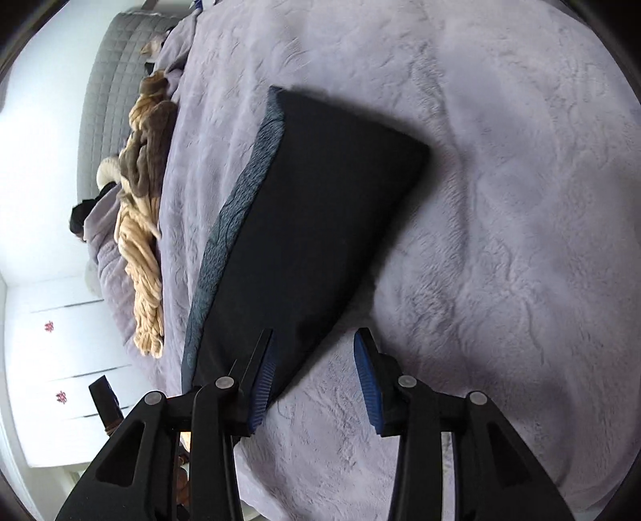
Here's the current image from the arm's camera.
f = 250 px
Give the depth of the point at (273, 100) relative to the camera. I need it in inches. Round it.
Maybe 5in.
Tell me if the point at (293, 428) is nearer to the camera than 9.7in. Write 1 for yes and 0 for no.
1
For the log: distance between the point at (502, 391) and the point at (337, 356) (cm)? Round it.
Roughly 9cm.
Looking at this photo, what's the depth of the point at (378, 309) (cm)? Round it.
Somewhere near 11cm.
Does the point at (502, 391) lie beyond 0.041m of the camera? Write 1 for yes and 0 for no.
1
